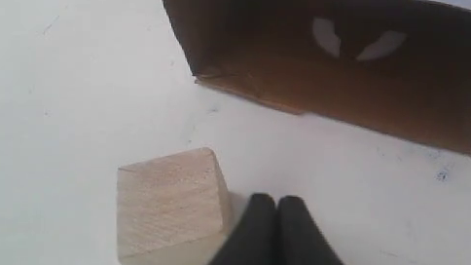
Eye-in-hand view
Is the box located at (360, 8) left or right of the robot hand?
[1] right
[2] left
1
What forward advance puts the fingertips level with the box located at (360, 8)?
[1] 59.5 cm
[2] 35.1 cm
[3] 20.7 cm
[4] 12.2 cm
2
